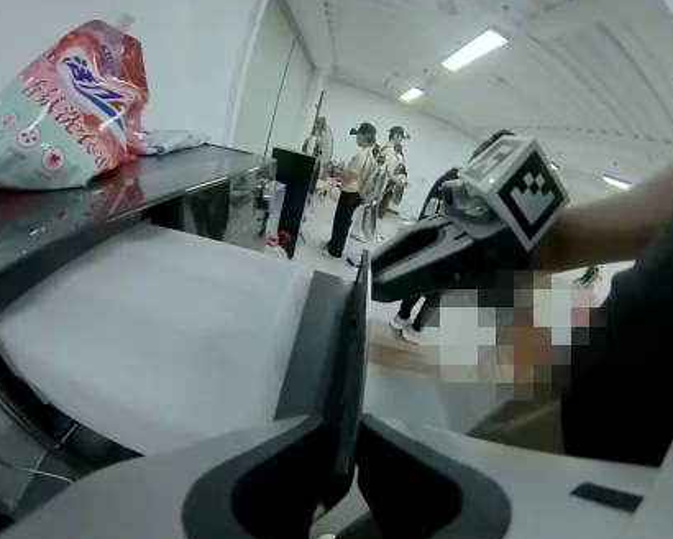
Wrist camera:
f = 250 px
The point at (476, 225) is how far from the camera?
About 19.2cm.
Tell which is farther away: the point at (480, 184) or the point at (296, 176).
The point at (296, 176).
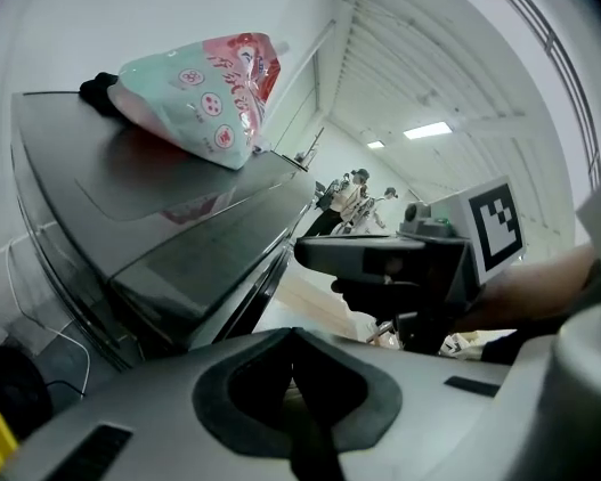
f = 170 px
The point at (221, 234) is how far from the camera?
About 8.8cm.
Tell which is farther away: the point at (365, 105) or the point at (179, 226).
The point at (365, 105).
